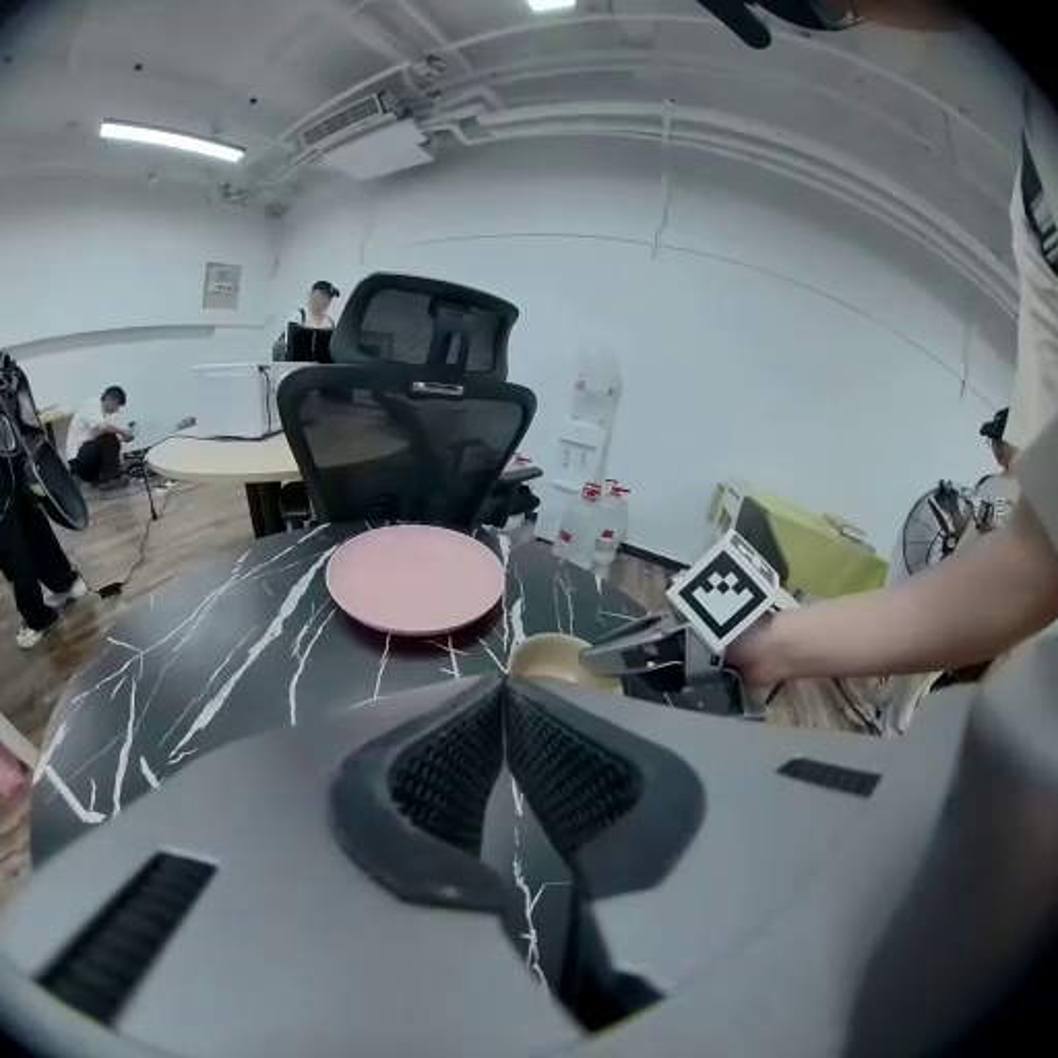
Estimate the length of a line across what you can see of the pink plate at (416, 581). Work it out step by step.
Actual span ≈ 24.1 cm
Edge pixels: (327, 581), (505, 581)
Span in pixels = 505 - 327 = 178 px
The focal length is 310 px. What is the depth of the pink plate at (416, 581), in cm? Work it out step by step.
Depth = focal length · actual span / span in pixels = 310 · 24.1 / 178 = 42.0 cm
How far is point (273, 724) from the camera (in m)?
0.223
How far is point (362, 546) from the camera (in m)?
0.462
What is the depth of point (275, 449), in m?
0.833
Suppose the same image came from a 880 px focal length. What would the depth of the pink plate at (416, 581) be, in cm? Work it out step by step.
Depth = focal length · actual span / span in pixels = 880 · 24.1 / 178 = 119.1 cm
